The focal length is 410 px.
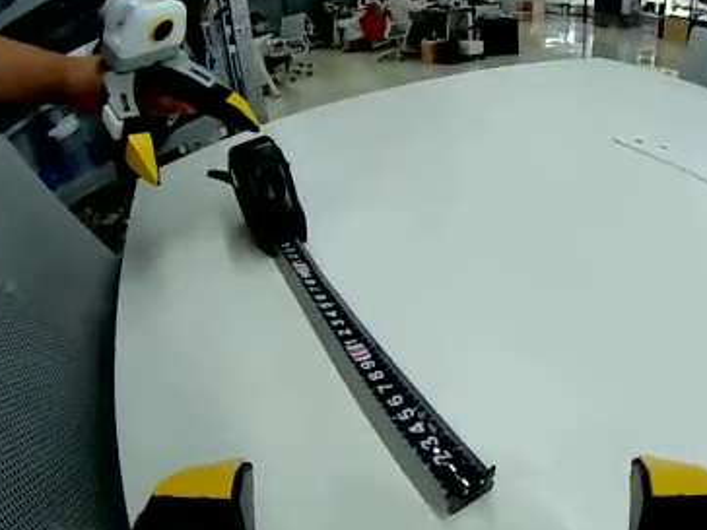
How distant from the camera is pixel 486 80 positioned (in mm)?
709

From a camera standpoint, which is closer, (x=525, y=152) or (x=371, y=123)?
(x=525, y=152)

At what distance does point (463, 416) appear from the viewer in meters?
0.191

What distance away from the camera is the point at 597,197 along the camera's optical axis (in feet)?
1.060

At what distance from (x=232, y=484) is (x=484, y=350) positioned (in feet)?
0.536

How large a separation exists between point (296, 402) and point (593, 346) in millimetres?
173

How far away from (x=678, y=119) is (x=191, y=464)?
736mm

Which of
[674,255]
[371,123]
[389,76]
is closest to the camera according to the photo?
[674,255]

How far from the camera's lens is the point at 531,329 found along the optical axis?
0.739ft

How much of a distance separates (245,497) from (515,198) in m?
0.322

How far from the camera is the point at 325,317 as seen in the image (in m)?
0.254

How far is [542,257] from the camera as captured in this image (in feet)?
0.900

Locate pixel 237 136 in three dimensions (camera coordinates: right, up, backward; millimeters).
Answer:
(-203, 213, -659)

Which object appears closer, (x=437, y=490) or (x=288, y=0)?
(x=437, y=490)

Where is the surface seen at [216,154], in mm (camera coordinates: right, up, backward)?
(-219, 169, -605)

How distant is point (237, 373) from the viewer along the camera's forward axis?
9.66 inches

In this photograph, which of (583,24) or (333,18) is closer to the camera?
(583,24)

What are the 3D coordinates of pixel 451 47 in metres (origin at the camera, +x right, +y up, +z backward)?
(0.952, 2.367, -3.923)

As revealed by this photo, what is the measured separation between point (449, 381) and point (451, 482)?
2.62 inches

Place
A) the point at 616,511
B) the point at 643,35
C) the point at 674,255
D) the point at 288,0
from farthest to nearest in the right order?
the point at 288,0
the point at 643,35
the point at 674,255
the point at 616,511

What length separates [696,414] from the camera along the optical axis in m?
0.148

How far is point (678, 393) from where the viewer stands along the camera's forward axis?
0.162 metres

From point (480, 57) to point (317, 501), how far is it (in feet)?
15.398
